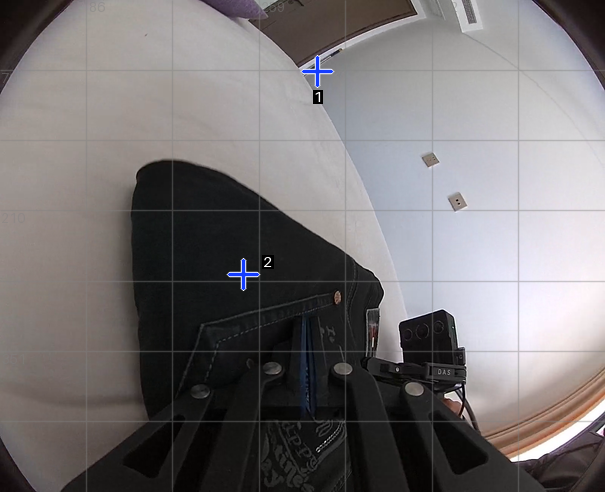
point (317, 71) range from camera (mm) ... 2155
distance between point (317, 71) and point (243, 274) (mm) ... 3143
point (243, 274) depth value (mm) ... 124
